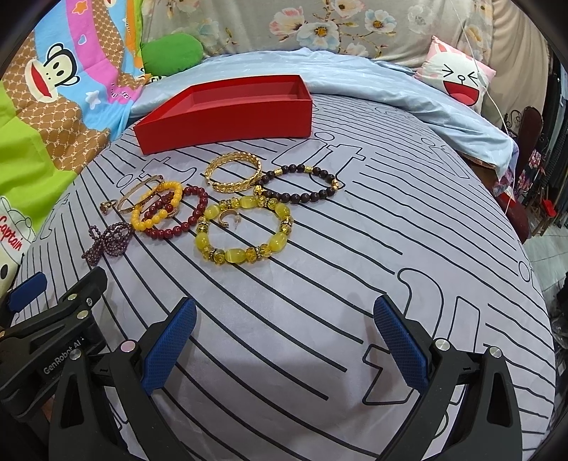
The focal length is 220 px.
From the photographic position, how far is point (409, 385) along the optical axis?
0.203 feet

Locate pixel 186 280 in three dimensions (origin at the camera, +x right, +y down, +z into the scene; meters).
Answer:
(-0.067, 0.028, 0.138)

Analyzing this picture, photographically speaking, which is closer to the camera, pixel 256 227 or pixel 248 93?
pixel 256 227

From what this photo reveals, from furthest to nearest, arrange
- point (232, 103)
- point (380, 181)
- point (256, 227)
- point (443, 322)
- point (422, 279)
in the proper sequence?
point (232, 103) > point (380, 181) > point (256, 227) > point (422, 279) > point (443, 322)

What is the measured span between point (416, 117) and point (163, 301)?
0.594 m

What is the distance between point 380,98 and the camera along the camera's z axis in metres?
0.388

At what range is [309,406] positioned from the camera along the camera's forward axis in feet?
0.285

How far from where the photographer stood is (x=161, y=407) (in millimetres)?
81

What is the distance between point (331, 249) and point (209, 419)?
13.3cm

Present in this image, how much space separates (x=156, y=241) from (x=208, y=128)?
0.523ft

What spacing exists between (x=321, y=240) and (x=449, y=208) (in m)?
0.144

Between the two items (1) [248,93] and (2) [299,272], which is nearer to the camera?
(2) [299,272]

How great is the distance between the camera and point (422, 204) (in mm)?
180

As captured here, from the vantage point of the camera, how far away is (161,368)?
0.216 feet

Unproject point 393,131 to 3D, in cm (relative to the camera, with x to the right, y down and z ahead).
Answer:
(17.1, -17.0, 28.6)

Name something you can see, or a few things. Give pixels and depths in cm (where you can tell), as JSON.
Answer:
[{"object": "gold cuff", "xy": [234, 170], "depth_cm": 21.4}, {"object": "red box", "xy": [227, 109], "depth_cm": 21.9}, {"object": "yellow bead bracelet", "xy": [245, 230]}, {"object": "striped bedspread", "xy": [319, 284], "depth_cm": 13.5}]

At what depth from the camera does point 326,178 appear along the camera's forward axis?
0.198 metres

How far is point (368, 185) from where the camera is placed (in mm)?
195
